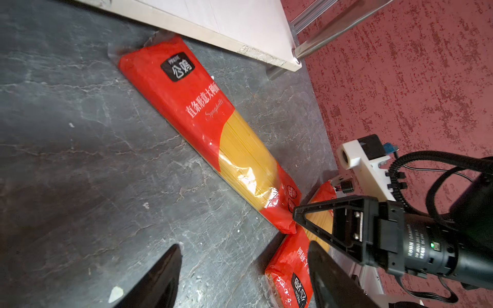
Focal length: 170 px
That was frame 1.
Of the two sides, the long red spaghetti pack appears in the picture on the left.
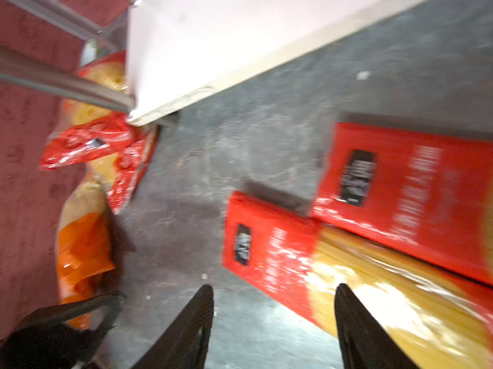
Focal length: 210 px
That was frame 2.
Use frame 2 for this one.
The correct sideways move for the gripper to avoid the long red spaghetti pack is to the left.
